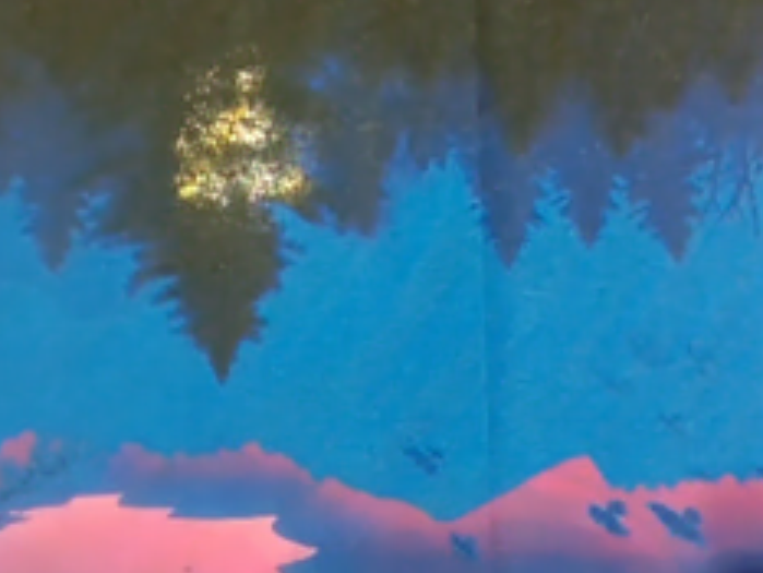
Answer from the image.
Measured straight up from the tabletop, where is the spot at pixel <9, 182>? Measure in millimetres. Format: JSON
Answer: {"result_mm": 0}
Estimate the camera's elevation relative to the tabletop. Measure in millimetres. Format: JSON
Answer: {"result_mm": 427}
